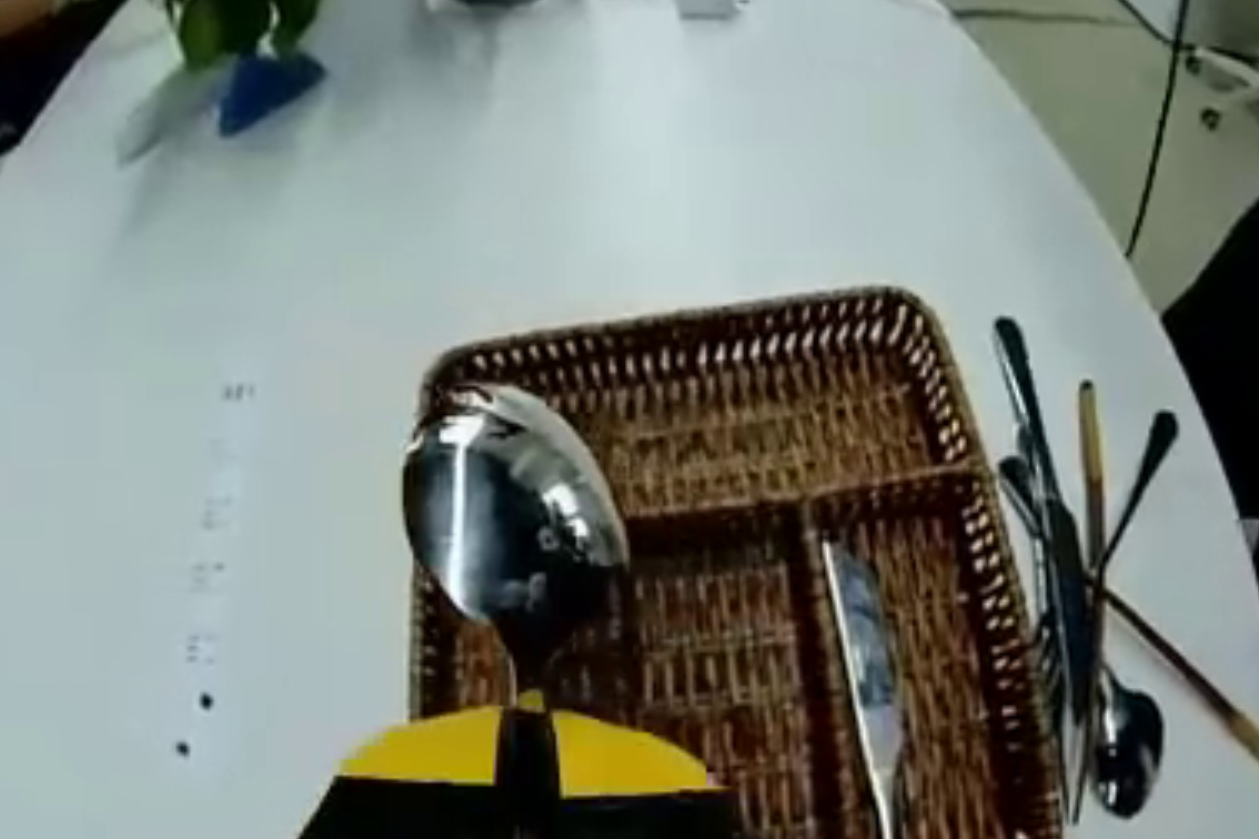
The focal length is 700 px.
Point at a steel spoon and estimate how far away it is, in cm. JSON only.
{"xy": [511, 507], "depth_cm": 13.6}
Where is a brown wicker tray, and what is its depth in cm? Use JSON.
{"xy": [761, 354], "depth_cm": 35.2}
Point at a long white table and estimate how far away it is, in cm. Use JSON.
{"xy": [427, 208], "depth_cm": 48.9}
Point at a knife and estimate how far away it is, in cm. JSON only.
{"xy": [860, 657], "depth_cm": 26.6}
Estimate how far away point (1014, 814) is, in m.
0.205
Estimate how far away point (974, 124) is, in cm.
42.3
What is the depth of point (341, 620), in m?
0.341
